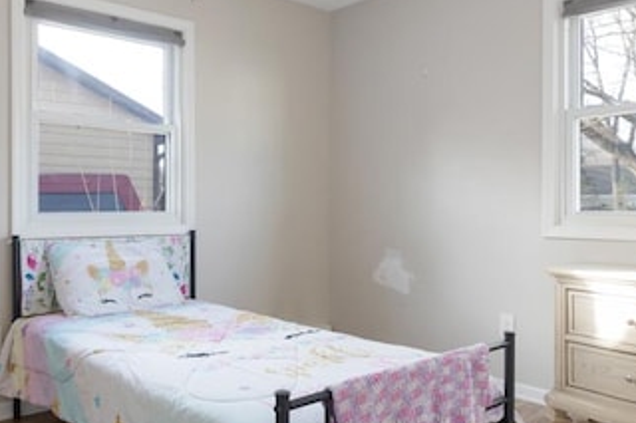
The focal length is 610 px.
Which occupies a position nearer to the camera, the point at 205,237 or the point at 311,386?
the point at 311,386

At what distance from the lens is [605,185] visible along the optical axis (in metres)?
3.39

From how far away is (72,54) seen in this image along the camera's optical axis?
11.0 ft

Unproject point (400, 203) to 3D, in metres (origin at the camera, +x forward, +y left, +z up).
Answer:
(4.19, -0.54, 0.05)

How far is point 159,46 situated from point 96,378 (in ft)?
7.47

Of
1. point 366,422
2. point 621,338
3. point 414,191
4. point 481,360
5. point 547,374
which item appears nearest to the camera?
point 366,422

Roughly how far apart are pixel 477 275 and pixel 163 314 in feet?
6.26

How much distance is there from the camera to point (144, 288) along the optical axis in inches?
125

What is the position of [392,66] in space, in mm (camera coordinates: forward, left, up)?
(4261, -486, 980)

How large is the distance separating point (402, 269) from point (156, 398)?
8.48ft

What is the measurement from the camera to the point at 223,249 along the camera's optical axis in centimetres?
393

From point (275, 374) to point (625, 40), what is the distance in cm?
261

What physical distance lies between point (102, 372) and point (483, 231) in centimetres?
246

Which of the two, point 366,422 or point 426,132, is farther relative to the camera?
point 426,132

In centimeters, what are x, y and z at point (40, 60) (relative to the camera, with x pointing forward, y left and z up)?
(322, 153, 83)

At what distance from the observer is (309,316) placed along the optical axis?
4458 mm

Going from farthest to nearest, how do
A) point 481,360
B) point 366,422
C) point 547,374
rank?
point 547,374, point 481,360, point 366,422

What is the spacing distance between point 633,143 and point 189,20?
8.50 ft

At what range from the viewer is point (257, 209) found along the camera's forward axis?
4140mm

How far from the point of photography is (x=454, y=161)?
3904 mm

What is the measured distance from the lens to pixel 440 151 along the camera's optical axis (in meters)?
3.97

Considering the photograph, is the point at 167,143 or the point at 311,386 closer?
the point at 311,386

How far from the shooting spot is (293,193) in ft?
14.4
